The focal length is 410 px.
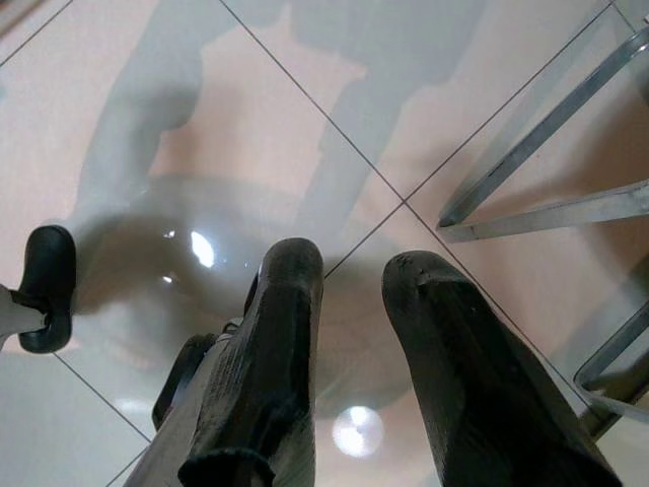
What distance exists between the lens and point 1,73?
1.914ft

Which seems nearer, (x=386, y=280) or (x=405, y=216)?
(x=386, y=280)

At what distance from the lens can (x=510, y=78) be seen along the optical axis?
0.62 m

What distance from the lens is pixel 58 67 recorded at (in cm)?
58.6

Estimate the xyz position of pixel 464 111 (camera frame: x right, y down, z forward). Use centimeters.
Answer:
(21.1, -19.4, 61.9)

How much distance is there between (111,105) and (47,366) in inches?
15.57

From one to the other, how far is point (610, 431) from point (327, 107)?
0.68 metres

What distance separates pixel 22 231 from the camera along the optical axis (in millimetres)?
592

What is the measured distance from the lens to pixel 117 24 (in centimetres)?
58.7

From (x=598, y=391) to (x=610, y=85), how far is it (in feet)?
1.57

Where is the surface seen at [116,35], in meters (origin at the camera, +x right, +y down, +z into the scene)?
(-0.302, -0.295, 0.588)

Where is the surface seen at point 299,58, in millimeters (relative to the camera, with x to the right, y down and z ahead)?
(-38, -268, 605)

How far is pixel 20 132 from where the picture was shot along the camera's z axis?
1.928ft

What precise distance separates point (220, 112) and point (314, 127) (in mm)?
140

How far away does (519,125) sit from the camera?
0.62m

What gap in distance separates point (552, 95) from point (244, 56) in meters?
0.46

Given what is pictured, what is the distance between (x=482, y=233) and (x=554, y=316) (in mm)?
247

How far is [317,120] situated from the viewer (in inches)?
24.02

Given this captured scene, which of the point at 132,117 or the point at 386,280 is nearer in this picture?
the point at 386,280

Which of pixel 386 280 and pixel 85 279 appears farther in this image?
pixel 85 279

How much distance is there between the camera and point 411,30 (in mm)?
610
